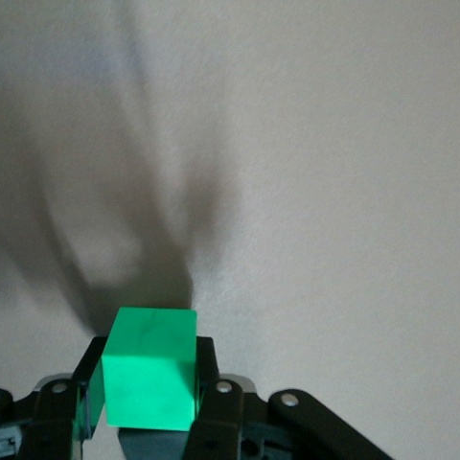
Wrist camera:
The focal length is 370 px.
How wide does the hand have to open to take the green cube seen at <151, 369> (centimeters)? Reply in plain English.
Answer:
Roughly 3.3 cm.
